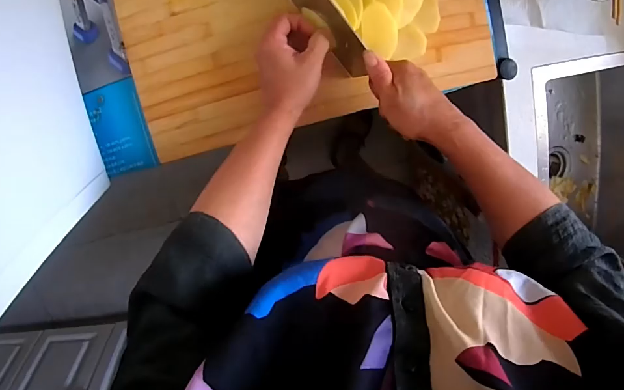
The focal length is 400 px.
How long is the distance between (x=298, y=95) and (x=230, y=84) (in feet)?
0.34

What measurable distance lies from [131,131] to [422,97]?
1.192ft

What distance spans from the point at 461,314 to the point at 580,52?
21.70 inches

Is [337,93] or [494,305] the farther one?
[337,93]

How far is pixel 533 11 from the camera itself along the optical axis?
0.50 metres

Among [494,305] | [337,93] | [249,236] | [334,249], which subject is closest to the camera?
[494,305]

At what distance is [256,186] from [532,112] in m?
0.47

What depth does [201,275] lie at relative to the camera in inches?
12.59

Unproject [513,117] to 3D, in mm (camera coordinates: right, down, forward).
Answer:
(315, -118, 560)

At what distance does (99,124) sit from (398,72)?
37.8cm

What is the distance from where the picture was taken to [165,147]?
47.1 centimetres

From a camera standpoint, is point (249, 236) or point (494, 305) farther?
point (249, 236)

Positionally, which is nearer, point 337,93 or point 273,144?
point 273,144

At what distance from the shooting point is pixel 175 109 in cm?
45.4

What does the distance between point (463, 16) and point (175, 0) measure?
355 mm

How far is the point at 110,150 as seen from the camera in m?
0.48

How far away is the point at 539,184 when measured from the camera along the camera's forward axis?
13.30 inches

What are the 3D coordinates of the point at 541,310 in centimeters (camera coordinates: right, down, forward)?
(17.6, 9.3, 26.4)

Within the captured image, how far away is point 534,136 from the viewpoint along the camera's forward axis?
22.98 inches

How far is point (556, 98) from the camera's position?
0.77 m

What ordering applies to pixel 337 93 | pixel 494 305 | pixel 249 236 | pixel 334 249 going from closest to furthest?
pixel 494 305
pixel 249 236
pixel 334 249
pixel 337 93

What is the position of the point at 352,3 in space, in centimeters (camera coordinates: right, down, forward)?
(4.4, -21.3, 40.9)

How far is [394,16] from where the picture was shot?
0.43 meters
